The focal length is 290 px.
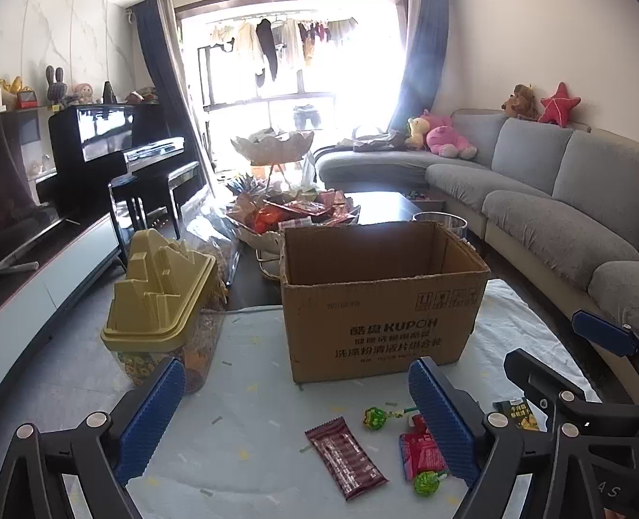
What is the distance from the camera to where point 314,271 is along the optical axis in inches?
16.85

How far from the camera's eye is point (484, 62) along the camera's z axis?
1.90 m

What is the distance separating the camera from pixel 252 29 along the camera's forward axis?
2.46 metres

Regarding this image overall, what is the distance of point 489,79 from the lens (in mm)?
1933

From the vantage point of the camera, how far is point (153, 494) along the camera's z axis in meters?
0.19

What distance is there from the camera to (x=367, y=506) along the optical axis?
0.20m

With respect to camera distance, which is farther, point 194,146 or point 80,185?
point 194,146

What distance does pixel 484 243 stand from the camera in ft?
4.42

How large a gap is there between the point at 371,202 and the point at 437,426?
1.00m

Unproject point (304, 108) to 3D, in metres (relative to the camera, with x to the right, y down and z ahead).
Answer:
(-0.185, -2.164, 3.791)

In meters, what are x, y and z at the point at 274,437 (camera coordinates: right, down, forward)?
(-0.047, 0.193, 0.273)

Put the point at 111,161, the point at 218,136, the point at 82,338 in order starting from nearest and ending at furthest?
the point at 82,338 → the point at 111,161 → the point at 218,136

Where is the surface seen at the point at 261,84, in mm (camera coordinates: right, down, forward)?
(-691, -2268, 3228)

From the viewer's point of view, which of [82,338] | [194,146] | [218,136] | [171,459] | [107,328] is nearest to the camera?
[171,459]

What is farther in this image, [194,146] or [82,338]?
[194,146]

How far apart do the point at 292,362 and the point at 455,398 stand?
0.27 meters

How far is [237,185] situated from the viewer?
921 millimetres

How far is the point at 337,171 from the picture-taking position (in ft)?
6.33

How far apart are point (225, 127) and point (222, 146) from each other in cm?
28.8

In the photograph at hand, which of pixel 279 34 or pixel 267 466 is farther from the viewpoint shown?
pixel 279 34

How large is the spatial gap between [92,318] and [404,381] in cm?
145.4

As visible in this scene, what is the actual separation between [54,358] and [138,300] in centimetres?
118.2

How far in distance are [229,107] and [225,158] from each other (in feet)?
2.57
